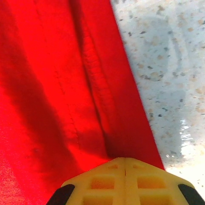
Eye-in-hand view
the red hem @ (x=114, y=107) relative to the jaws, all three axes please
left by 0.6 centimeters; up by 3.3 centimeters; forward by 0.7 centimeters

